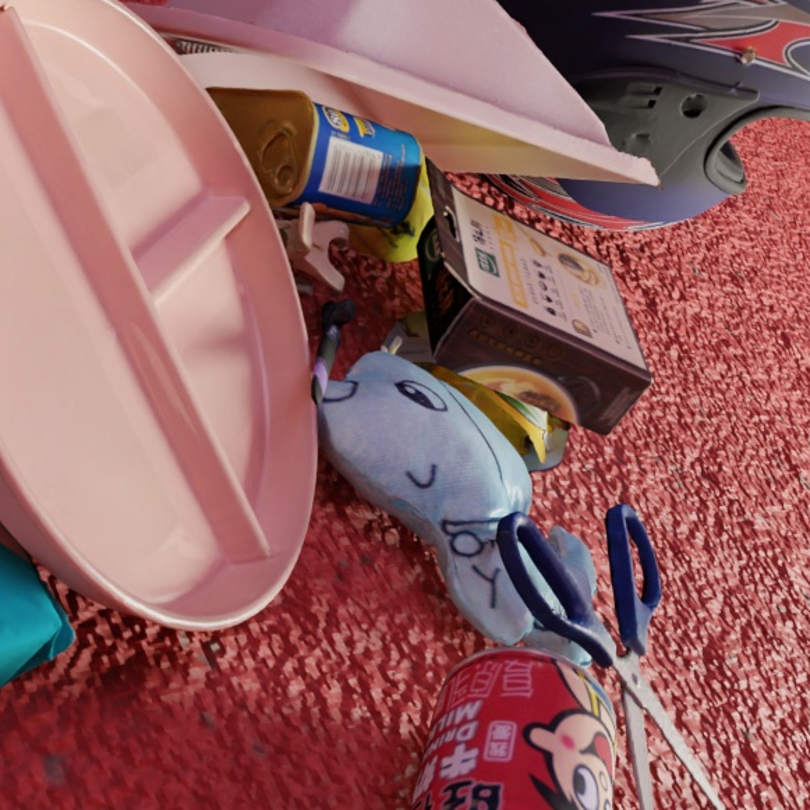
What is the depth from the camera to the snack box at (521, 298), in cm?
64.8
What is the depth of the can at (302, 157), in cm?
66.0
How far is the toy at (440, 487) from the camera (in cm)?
56.7
